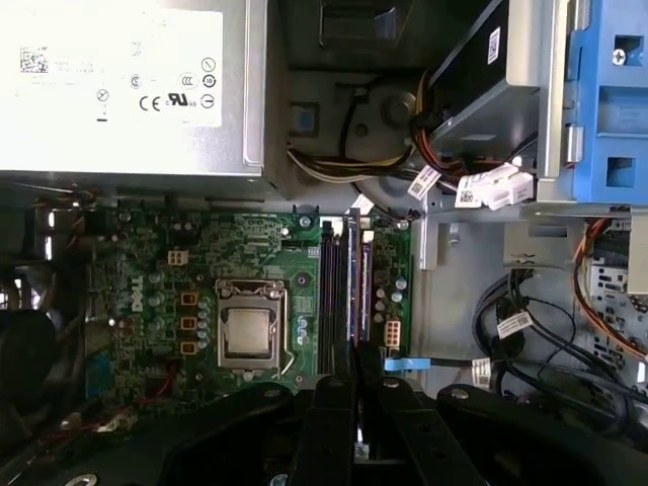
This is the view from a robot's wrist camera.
- Work out how far the point at column 103, row 188 is from the camera's viewpoint.
- Approximately 0.225 m.
- Who's farther from the camera here, the point at column 608, row 447 or the point at column 177, row 319?
- The point at column 177, row 319.
- Give me the depth of the point at column 464, row 308.
- Approximately 0.319 m.
- Straight-line distance, the point at column 608, row 447 to the point at column 464, row 308?
- Approximately 0.242 m.
